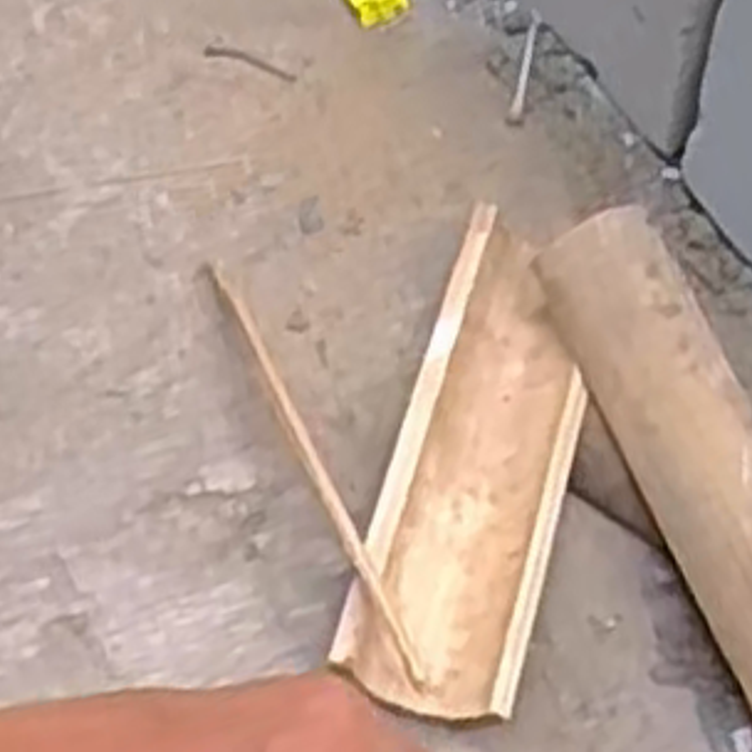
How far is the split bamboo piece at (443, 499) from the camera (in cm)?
58.2
